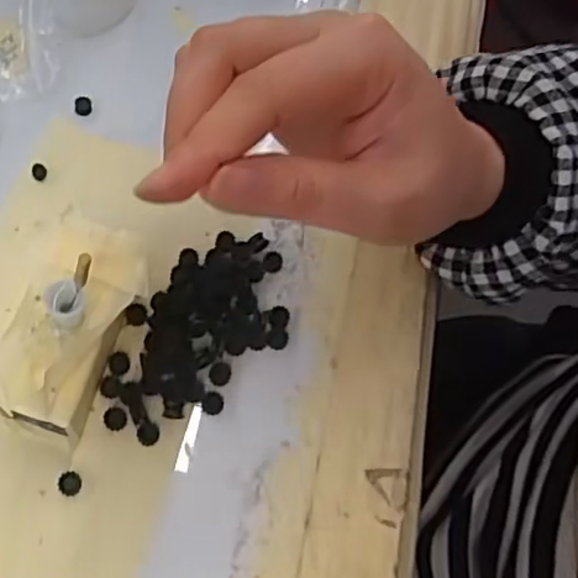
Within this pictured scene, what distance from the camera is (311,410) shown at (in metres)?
0.29

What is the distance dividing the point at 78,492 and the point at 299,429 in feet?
0.29

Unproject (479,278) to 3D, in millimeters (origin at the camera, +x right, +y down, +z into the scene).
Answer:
(74, -6, 308)

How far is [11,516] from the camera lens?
0.25 meters

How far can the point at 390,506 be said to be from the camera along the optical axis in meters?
0.28

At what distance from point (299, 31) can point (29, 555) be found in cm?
20.2

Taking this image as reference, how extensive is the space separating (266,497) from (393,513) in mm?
47

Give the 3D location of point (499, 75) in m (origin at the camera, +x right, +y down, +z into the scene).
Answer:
(0.080, -0.086, 0.292)

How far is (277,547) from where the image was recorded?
266 millimetres

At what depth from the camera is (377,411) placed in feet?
0.97

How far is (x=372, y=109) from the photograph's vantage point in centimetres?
21.4

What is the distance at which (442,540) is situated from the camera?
15.01 inches

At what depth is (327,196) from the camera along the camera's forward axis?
20.4cm

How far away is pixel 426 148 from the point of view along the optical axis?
0.22m

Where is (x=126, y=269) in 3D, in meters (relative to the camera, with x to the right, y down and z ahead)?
(-0.064, -0.008, 0.261)
